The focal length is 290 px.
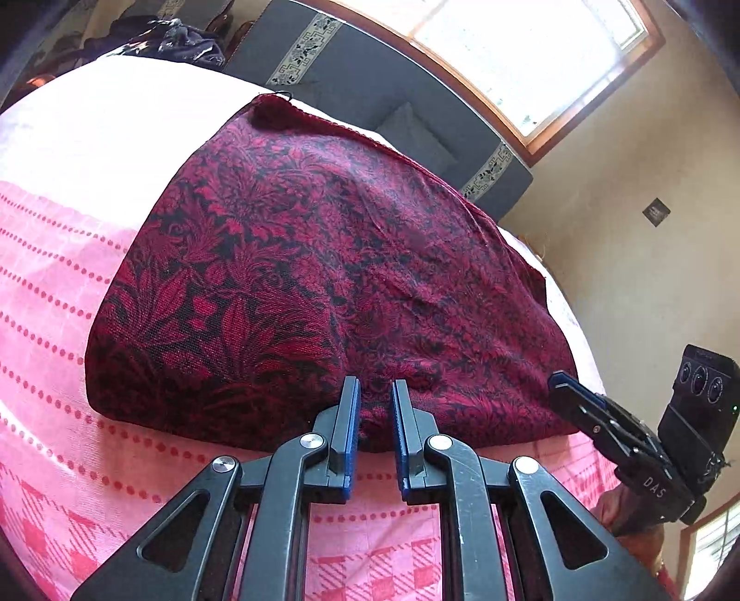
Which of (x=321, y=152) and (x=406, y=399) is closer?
(x=406, y=399)

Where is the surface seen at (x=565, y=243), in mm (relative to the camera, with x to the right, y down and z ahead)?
(1450, -522, 1734)

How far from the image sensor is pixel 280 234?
11.6 cm

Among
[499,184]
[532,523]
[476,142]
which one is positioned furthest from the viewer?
[499,184]

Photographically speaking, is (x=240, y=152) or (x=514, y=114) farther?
(x=514, y=114)

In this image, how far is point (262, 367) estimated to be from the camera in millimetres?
90

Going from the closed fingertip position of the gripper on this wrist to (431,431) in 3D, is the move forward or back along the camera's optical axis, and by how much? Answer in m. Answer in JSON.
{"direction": "back", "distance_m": 0.043}

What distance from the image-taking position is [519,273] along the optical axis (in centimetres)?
31.2

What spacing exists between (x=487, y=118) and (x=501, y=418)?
5.122 feet

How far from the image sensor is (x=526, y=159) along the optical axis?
1.340 metres

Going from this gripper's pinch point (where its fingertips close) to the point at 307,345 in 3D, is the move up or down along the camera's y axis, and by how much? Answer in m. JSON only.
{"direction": "up", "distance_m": 0.023}

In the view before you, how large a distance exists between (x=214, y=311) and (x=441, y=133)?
1.302 meters

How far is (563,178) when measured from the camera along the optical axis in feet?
4.621

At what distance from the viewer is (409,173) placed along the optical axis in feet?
0.730

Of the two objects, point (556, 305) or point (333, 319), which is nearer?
point (333, 319)

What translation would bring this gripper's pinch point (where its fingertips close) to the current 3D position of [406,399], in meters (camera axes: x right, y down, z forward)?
(0.013, -0.002, -0.025)

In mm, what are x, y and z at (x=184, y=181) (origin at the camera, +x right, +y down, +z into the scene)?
(-81, -57, 94)

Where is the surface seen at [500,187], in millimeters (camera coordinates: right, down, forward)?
(669, -655, 1271)

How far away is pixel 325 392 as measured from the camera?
0.101 meters

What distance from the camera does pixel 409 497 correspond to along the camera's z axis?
0.065 m

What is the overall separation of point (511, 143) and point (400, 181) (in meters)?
1.561

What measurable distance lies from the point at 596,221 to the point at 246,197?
7.483 feet

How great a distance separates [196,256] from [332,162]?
11.5 cm

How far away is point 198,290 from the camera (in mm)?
84

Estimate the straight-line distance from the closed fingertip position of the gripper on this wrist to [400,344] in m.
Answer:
0.030

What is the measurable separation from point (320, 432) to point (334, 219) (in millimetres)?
109

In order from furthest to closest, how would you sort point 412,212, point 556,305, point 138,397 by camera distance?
1. point 556,305
2. point 412,212
3. point 138,397
